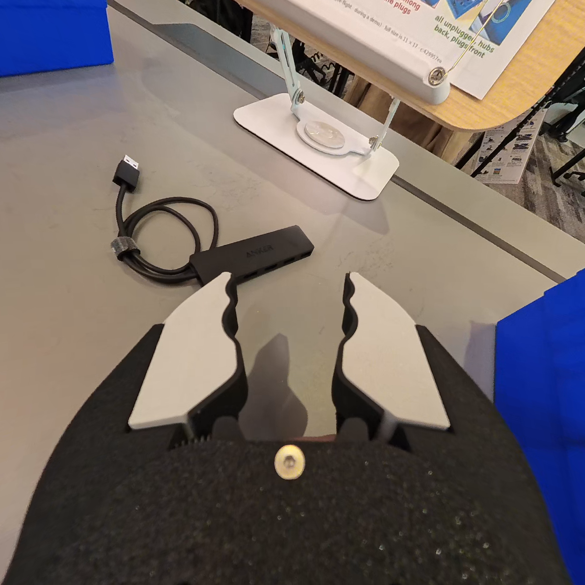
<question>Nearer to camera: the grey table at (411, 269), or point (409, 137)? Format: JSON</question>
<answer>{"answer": "grey table at (411, 269)"}</answer>
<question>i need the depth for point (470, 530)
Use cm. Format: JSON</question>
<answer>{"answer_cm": 4.1}</answer>
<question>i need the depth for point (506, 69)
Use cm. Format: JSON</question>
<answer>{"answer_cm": 19.1}</answer>
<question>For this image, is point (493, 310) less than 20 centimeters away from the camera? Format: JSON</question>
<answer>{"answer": false}</answer>
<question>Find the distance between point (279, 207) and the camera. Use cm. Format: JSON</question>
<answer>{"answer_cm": 26.2}</answer>
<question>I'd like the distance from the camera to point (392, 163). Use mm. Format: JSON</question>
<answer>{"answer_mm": 382}</answer>
